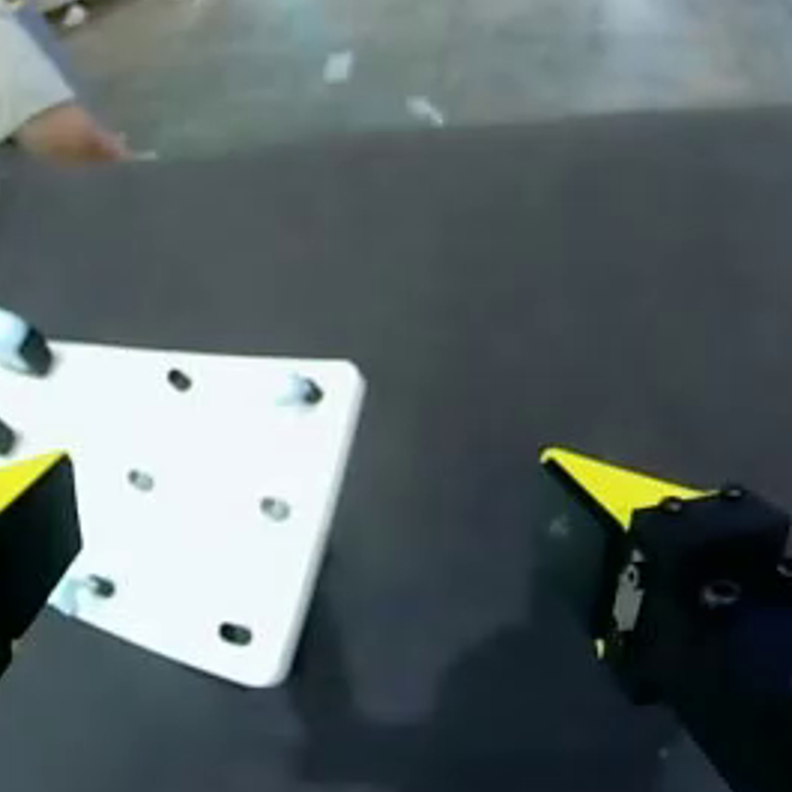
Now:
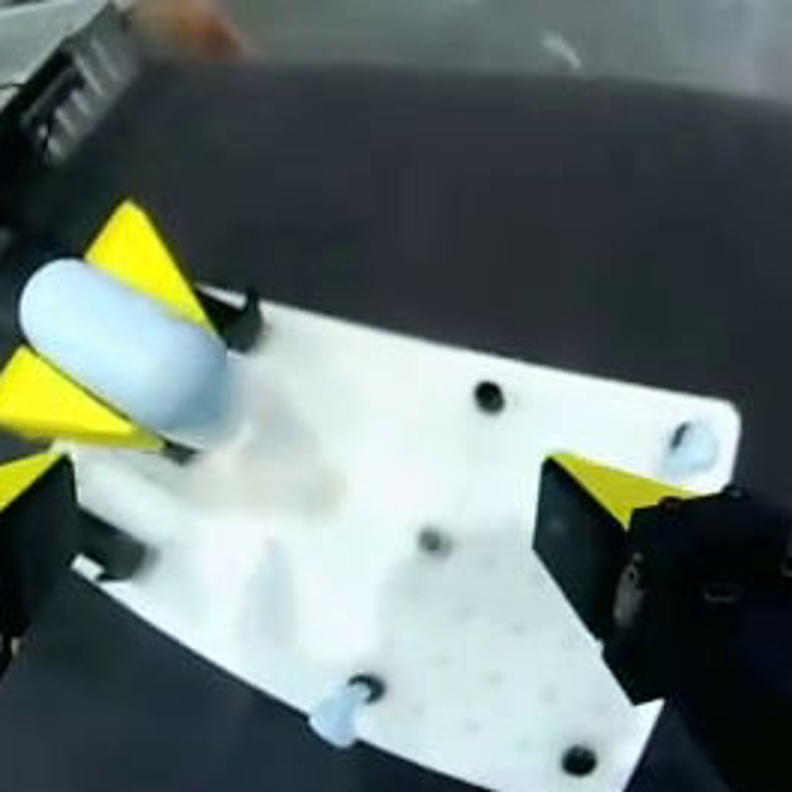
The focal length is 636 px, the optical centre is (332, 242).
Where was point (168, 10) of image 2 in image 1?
[48, 129]
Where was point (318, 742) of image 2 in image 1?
[87, 643]
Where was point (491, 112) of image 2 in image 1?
[224, 181]
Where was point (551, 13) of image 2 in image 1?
[417, 78]
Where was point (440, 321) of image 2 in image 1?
[168, 338]
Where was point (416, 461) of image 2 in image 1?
[142, 433]
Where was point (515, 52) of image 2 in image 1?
[383, 120]
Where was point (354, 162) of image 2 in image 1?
[129, 236]
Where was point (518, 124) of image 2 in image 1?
[240, 187]
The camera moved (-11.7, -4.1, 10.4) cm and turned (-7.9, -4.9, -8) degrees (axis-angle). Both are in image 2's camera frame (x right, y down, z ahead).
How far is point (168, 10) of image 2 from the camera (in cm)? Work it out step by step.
Same point in image 1: (48, 129)
Lens distortion: too large to triangulate
Depth by eye ≈ 97.0 cm
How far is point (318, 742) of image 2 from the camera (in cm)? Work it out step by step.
Same point in image 1: (87, 643)
Lens distortion: too large to triangulate
Depth by eye ≈ 18.0 cm
